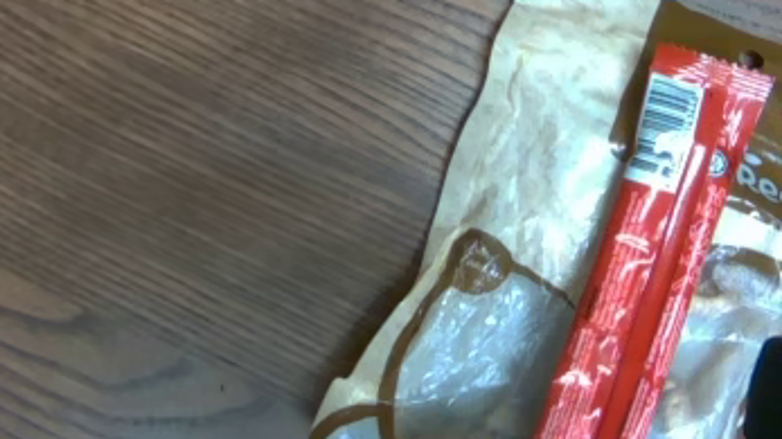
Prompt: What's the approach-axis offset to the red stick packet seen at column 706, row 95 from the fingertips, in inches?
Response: 4.9 in along the approach axis.

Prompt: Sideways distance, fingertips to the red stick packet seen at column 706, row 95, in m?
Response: 0.104 m to the right, more or less.

